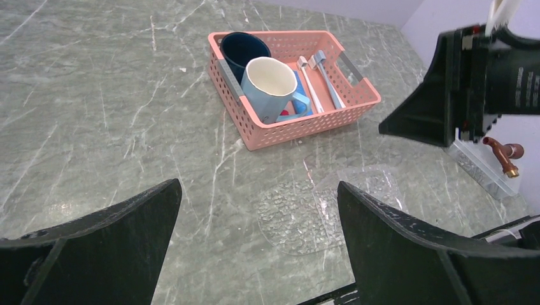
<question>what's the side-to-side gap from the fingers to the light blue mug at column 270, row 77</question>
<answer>right 0.005 m</answer>
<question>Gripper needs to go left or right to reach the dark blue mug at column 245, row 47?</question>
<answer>left</answer>
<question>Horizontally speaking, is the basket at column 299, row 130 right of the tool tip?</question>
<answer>yes</answer>
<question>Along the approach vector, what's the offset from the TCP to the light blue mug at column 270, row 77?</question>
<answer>around 0.300 m</answer>
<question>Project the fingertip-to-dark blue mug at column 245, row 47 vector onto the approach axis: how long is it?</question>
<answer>around 0.389 m</answer>
